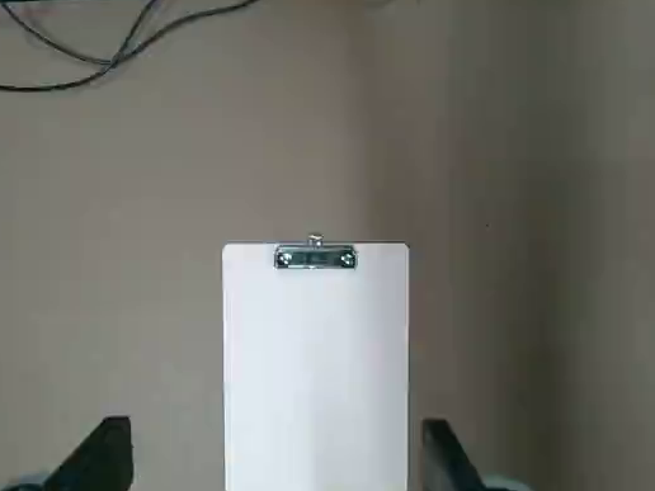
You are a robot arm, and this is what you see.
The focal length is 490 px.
From the viewpoint of this photo, the point at x=526, y=358 is 59.8 centimetres away.
The camera sees the point at x=408, y=300 at a depth of 59.7 centimetres.
The point at x=373, y=367 has a depth from the camera of 59.4 centimetres.
